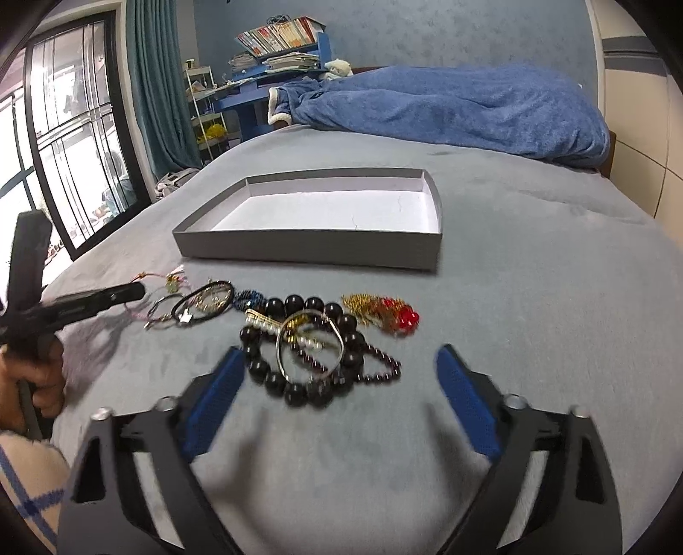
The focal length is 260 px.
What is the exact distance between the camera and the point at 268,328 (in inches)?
6.75

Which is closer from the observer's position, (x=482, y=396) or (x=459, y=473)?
(x=482, y=396)

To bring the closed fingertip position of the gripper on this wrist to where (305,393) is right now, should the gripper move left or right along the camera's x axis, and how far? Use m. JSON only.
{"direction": "left", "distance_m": 0.020}

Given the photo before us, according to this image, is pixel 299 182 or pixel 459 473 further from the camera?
pixel 299 182

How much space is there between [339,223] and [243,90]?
5.236ft

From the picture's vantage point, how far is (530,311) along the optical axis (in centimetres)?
17.0

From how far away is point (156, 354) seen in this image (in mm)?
170

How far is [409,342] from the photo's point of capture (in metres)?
0.167

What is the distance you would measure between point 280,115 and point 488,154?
0.817 meters

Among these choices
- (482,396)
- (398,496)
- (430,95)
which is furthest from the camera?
(430,95)

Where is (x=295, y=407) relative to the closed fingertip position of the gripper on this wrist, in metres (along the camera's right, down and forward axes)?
(-0.026, 0.037, 0.008)

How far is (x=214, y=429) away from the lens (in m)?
0.071

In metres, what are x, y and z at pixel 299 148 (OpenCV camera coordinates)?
(-0.114, -0.393, 0.710)

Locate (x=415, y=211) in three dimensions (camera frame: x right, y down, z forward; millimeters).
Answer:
(96, -84, 308)

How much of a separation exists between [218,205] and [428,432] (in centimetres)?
37.3

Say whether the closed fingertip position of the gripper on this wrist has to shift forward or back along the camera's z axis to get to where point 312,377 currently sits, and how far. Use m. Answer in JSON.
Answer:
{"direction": "forward", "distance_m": 0.024}

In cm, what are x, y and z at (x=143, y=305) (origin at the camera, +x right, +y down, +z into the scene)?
(-20.6, 2.8, 22.1)

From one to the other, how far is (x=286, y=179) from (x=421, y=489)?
413 mm

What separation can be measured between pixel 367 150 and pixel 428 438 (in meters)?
0.649

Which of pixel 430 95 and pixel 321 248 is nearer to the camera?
pixel 321 248

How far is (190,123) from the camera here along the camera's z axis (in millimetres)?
1626

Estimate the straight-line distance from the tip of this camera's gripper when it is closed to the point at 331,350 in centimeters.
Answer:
4.1

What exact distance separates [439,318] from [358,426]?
0.097m

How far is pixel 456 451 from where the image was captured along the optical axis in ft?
0.344

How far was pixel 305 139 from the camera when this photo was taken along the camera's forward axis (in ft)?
2.741

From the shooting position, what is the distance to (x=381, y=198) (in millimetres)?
346

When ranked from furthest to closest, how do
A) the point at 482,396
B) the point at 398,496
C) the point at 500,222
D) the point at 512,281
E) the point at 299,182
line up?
1. the point at 299,182
2. the point at 500,222
3. the point at 512,281
4. the point at 398,496
5. the point at 482,396
